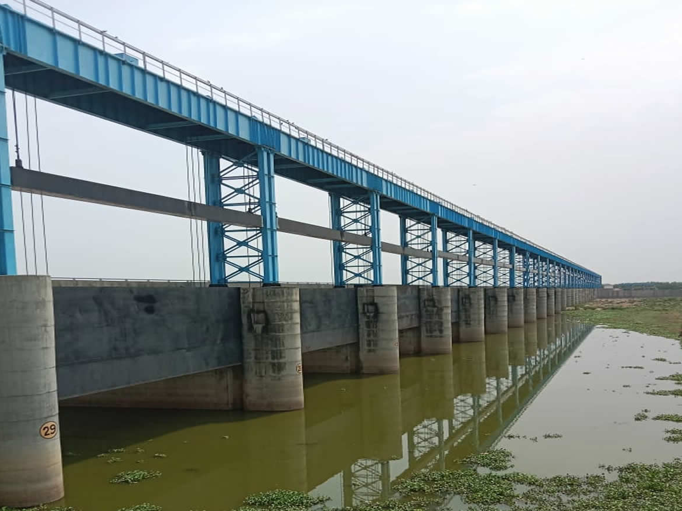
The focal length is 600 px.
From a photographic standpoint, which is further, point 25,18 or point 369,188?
point 369,188

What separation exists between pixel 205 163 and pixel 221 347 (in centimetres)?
1061

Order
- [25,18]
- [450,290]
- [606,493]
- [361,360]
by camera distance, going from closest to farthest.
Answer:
[606,493] → [25,18] → [361,360] → [450,290]

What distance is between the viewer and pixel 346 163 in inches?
1513

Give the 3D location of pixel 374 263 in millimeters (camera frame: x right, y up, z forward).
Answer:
(2316, -573, 41766)

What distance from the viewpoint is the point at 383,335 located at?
3688cm

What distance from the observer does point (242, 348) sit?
86.4 ft

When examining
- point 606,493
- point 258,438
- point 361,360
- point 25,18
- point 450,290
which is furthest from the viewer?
point 450,290

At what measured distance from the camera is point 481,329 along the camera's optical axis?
5697cm

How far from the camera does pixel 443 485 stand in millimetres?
16197

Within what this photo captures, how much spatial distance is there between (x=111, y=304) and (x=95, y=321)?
856mm

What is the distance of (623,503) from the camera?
45.5 ft

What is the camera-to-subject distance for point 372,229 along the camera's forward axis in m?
42.3

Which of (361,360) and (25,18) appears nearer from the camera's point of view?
(25,18)

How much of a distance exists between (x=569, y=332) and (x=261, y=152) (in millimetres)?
49624

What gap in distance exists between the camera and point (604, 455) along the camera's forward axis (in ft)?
60.7

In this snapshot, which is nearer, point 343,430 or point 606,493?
point 606,493

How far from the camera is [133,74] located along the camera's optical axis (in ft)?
74.0

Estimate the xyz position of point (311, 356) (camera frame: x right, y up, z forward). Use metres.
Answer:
(-1.84, -6.42, 38.28)

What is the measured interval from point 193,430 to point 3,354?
1025cm

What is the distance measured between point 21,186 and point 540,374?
3118cm

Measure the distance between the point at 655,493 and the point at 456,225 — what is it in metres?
51.2

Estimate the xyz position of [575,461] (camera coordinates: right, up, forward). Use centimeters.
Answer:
(711, -625, 1799)
